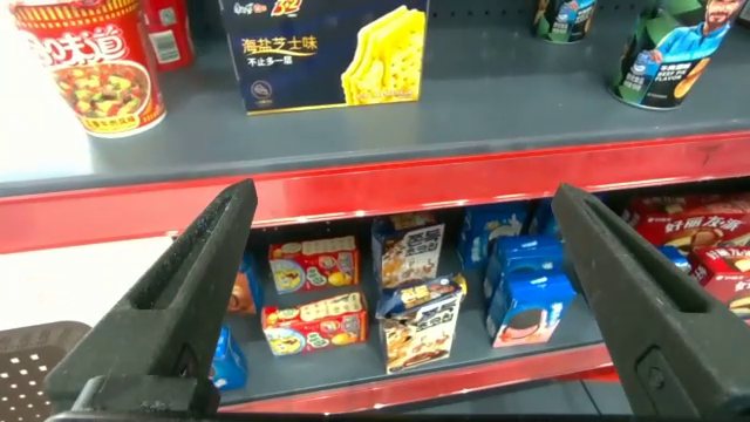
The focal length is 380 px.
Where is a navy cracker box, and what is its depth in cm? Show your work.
Location: (326, 53)
Edge pixels: (232, 57), (422, 57)
Apparent size = 422 - 232 = 190 px
Actual size ≈ 15.5 cm
Depth = focal length * actual size / apparent size = 380 * 15.5 / 190 = 31.0 cm
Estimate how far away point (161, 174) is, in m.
0.270
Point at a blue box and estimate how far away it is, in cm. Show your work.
Location: (532, 299)
Edge pixels: (487, 311), (568, 305)
Apparent size = sqrt((568 - 487)^2 + (311 - 305)^2) = 81 px
Actual size ≈ 11.7 cm
Depth = focal length * actual size / apparent size = 380 * 11.7 / 81 = 54.9 cm
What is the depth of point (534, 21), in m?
0.481
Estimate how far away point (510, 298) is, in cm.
54.1
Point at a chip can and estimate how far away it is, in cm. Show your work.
Location: (683, 27)
Edge pixels: (637, 25), (707, 63)
Apparent size = sqrt((707 - 637)^2 + (63 - 25)^2) = 80 px
Actual size ≈ 6.6 cm
Depth = focal length * actual size / apparent size = 380 * 6.6 / 80 = 31.4 cm
